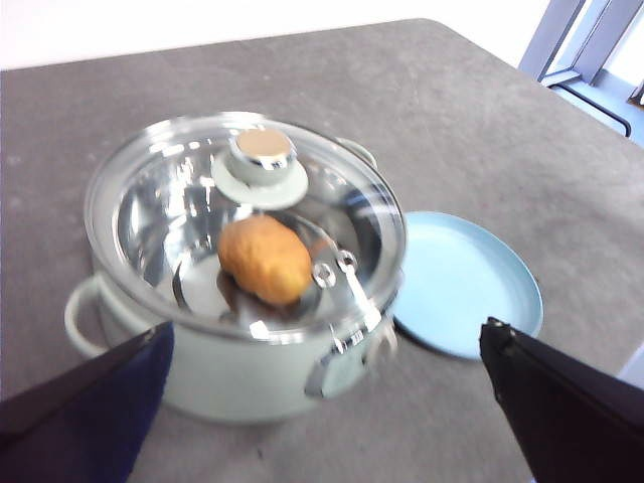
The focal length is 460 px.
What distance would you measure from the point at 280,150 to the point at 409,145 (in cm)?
43.2

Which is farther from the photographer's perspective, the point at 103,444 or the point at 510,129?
the point at 510,129

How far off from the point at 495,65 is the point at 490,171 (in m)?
0.425

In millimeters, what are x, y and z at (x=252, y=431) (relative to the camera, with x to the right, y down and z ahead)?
(-64, 157, 379)

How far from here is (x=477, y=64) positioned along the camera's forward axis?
99.2 centimetres

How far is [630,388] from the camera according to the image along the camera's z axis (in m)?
0.090

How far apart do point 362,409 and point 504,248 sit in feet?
0.911

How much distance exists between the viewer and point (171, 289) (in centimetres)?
40.9

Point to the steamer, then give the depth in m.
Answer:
(230, 372), 0.304 m

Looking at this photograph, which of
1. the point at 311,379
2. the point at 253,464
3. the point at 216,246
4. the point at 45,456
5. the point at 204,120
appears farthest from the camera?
the point at 216,246

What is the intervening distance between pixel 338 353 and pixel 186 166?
0.214m

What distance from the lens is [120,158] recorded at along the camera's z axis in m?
0.363

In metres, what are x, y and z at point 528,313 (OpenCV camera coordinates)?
(0.218, 0.078, 0.503)

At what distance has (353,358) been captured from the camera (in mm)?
330

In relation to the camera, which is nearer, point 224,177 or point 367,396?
point 224,177

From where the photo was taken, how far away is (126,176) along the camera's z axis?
35.9 centimetres

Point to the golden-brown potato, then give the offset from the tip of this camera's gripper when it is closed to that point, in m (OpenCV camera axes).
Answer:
(264, 260), offset (-0.053, -0.012, 0.236)

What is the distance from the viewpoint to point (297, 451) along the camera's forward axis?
0.374m

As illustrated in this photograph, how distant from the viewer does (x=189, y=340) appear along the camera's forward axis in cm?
28.7
